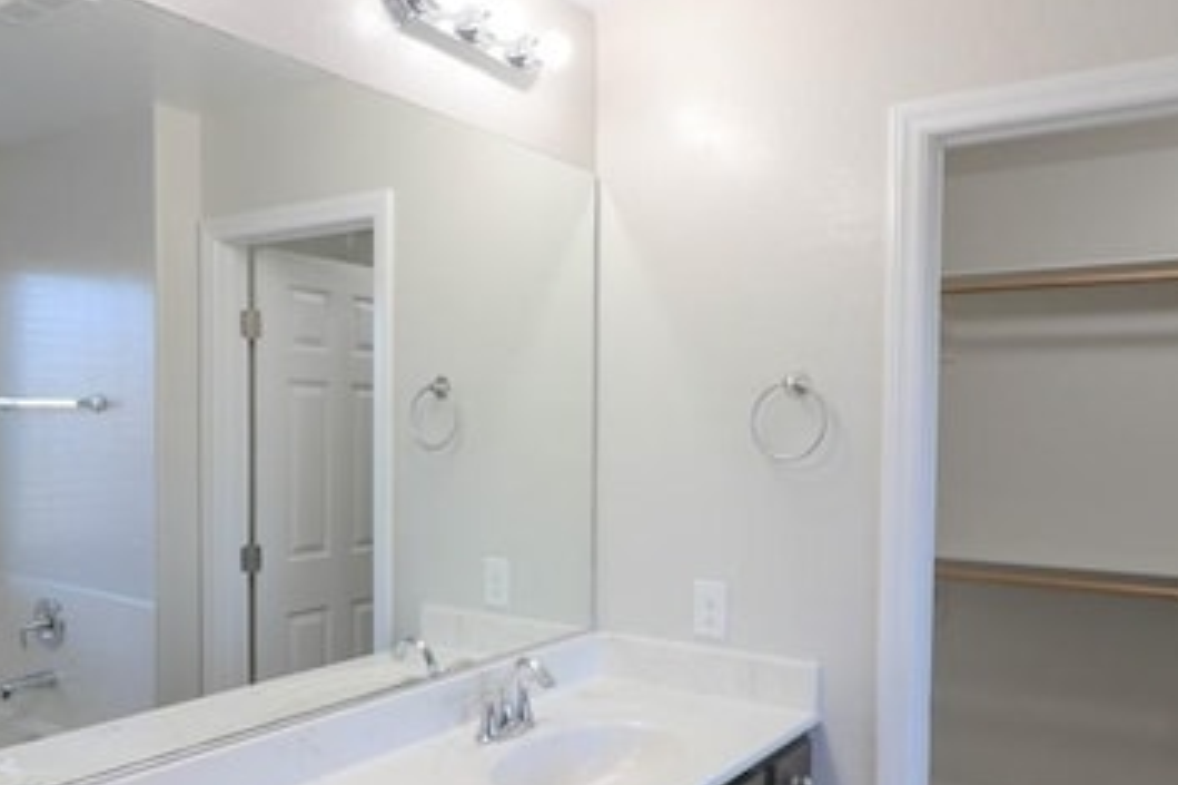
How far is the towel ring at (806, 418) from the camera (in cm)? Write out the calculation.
Opposite edges: (789, 374), (789, 467)
True size: about 19.2 cm
Size in the image = 467 - 374 = 93 px
Focal length: about 1020 px
Distance = focal length * true size / size in the image = 1020 * 19.2 / 93 = 210.6 cm
